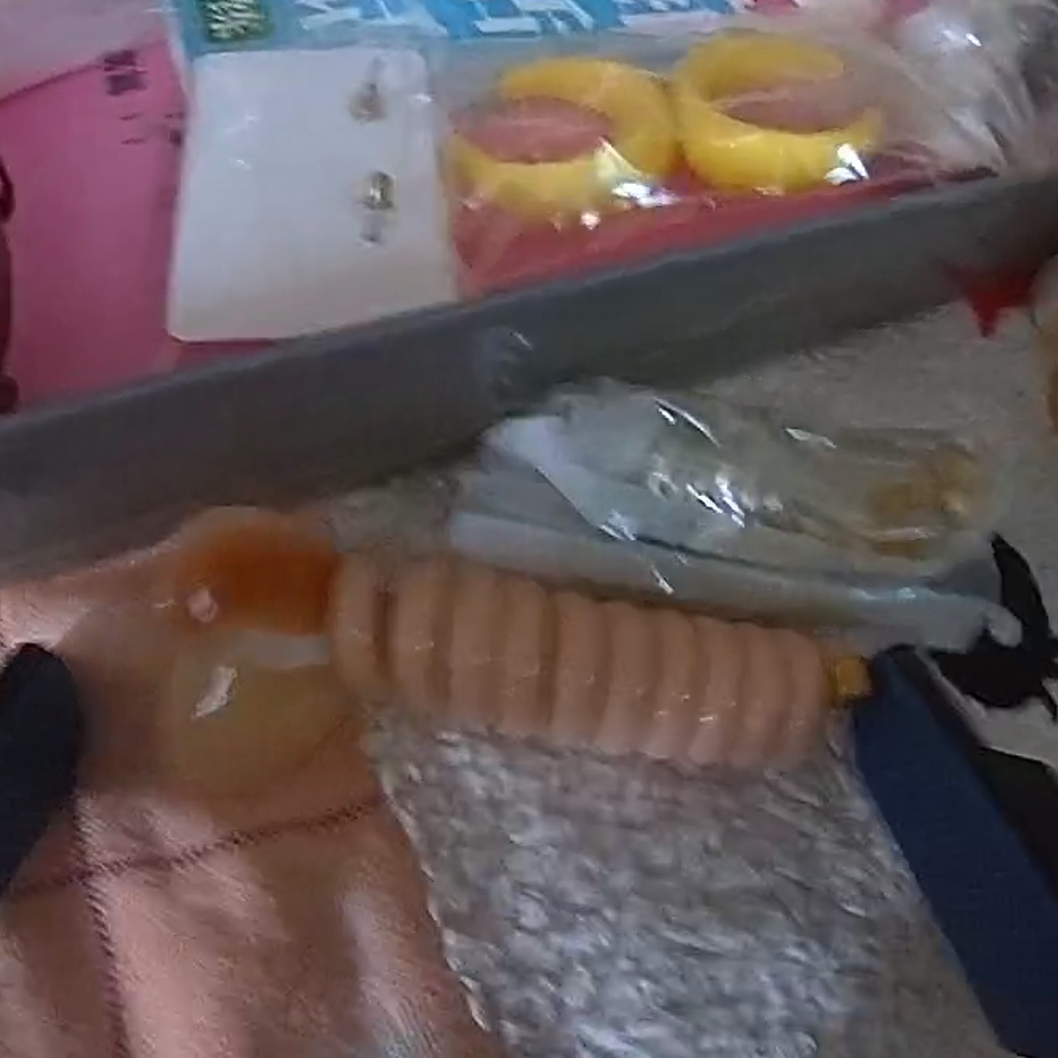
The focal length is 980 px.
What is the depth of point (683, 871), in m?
0.100
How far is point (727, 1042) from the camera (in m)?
0.088
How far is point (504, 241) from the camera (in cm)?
14.2
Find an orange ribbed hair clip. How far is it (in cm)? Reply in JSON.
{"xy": [539, 661], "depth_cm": 10.0}
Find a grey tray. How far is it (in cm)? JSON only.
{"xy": [301, 401], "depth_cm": 10.2}
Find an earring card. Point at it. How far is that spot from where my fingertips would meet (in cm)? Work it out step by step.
Where the fingertips would meet: at (456, 652), depth ~ 13.1 cm
Earring card: at (295, 211), depth ~ 13.9 cm
Forward = object depth - fingertip depth = 13.9 - 13.1 = 0.8 cm
Right of the fingertips ~ -2.3 cm
Down from the fingertips ~ -6.2 cm
Distance = sqrt(forward**2 + right**2 + down**2) = sqrt(0.8**2 + (-2.3)**2 + (-6.2)**2) = 6.7 cm
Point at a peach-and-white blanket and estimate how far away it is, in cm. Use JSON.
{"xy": [301, 1050], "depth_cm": 8.4}
